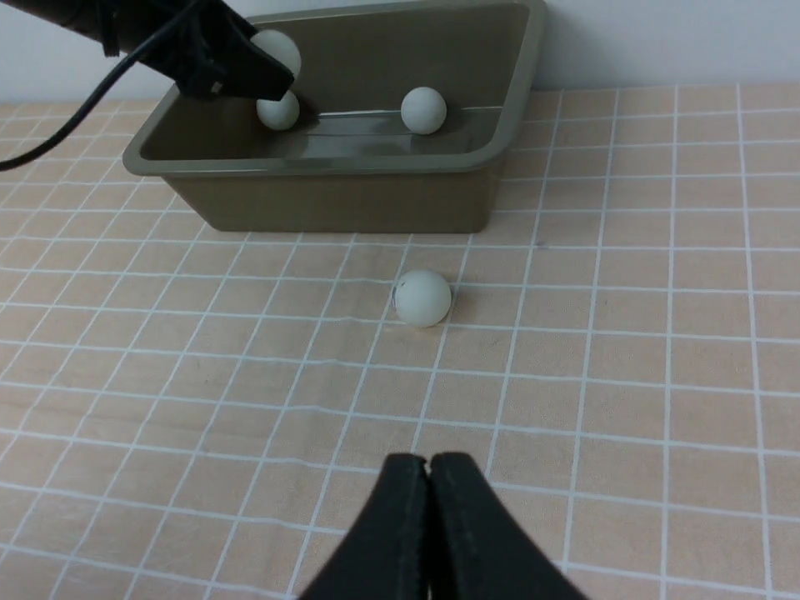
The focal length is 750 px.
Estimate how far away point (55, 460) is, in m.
0.518
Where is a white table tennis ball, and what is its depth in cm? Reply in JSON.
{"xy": [422, 290], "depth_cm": 50.0}
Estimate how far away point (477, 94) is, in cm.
68.1
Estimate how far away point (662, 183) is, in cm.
56.8
